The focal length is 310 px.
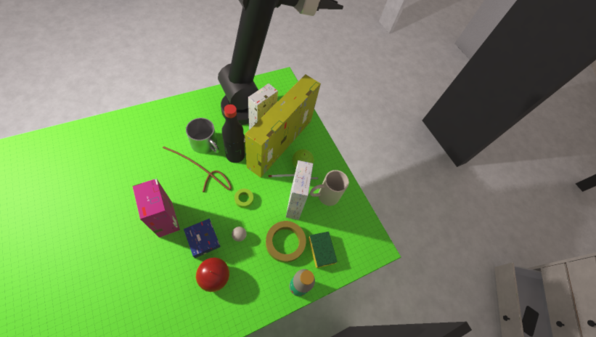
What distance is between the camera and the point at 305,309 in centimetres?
166.4

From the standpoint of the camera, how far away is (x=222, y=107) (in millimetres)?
1016

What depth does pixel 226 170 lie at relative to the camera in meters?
0.951

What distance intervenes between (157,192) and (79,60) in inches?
85.38

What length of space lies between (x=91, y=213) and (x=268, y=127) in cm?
54.0

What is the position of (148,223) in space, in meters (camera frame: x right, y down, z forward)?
(-0.357, 0.130, 0.730)

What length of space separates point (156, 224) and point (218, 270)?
0.623 feet

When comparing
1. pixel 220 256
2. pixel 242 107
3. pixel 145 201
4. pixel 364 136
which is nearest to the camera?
pixel 145 201

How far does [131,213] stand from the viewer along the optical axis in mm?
854

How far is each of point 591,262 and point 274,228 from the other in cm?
161.8

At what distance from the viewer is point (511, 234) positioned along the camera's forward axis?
2024 millimetres

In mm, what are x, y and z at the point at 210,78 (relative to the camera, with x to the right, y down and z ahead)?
(-671, -688, 2329)

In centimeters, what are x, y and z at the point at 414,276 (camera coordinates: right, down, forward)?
(68.8, 63.6, 181.8)

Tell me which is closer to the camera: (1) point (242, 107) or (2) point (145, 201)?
(2) point (145, 201)

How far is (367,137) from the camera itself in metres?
2.248

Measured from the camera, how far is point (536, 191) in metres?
2.208

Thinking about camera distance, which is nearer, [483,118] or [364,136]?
[483,118]

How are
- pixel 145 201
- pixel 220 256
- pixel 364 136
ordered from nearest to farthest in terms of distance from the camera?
pixel 145 201 → pixel 220 256 → pixel 364 136

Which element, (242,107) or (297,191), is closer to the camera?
(297,191)

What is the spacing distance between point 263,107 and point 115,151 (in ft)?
1.558

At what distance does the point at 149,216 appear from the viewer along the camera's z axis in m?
0.701

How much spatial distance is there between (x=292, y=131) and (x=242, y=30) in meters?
0.319

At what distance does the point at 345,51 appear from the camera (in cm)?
264.5
